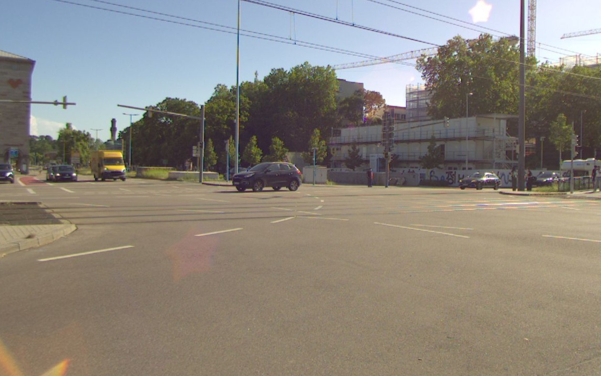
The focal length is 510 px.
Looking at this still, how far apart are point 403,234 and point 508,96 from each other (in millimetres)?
75563

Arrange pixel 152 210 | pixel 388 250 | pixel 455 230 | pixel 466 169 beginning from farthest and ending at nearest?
pixel 466 169
pixel 152 210
pixel 455 230
pixel 388 250

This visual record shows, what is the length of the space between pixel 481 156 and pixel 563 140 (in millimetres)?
24831

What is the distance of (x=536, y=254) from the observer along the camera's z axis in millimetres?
8190

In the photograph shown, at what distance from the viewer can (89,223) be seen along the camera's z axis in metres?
10.4

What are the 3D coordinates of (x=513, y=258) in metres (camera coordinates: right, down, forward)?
(3.23, 1.03, 7.78)

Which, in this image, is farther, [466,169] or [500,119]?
[500,119]

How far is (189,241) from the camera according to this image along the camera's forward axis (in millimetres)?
8208

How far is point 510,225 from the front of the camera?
465 inches

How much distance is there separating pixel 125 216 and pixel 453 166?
58.0 meters

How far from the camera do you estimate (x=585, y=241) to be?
961 centimetres

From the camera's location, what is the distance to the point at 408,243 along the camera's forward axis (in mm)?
8687

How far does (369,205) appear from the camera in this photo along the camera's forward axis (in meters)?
16.7

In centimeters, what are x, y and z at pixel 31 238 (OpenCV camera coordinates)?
(-409, 72, 796)

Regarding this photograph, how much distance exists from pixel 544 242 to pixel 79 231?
8423 millimetres

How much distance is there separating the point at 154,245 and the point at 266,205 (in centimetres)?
771

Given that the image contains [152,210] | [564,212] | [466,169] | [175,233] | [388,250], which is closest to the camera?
[388,250]

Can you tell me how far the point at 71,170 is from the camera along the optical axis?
148 ft

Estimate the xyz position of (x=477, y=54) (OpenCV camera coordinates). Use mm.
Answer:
(27188, -19684, 77002)

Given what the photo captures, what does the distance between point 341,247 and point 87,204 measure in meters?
9.23

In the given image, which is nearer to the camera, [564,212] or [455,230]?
[455,230]

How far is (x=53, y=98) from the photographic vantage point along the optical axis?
35.6 metres

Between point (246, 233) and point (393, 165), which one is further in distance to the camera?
point (393, 165)
